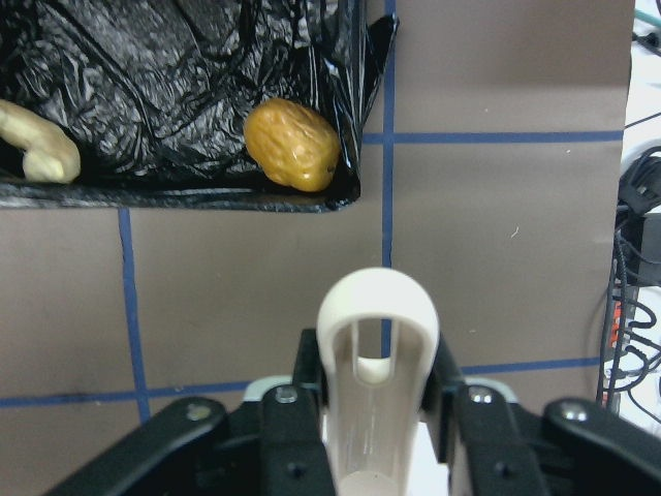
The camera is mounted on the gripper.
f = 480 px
Input: Is the spot at (321,81) farther from the camera than the spot at (384,426), or is it the other way around?
Output: the spot at (321,81)
Input: Please tell me the depth of the crescent seen at (40,145) as seen from the camera.
Output: 38.2 cm
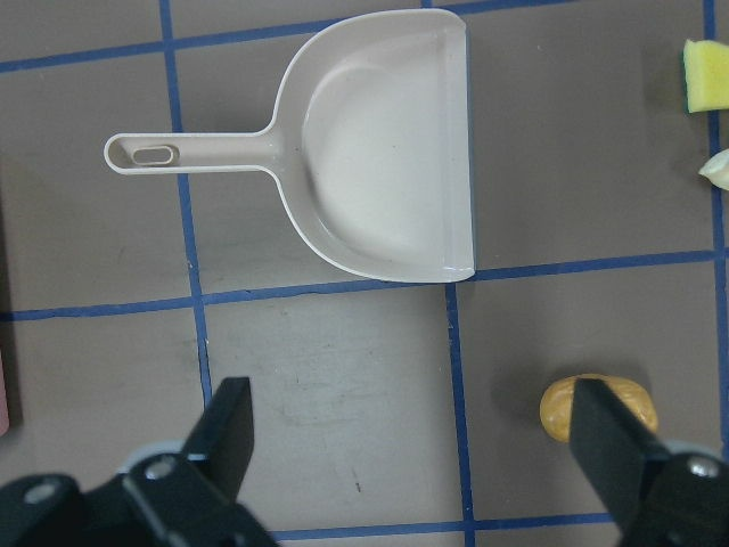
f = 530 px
Input: Is the spot at (385,109) farther from the camera than the spot at (599,430), or is it the other way around?
Output: the spot at (385,109)
Input: Please tell me the depth of the beige dustpan seen at (377,195) as seen from the camera.
Output: 50.2 cm
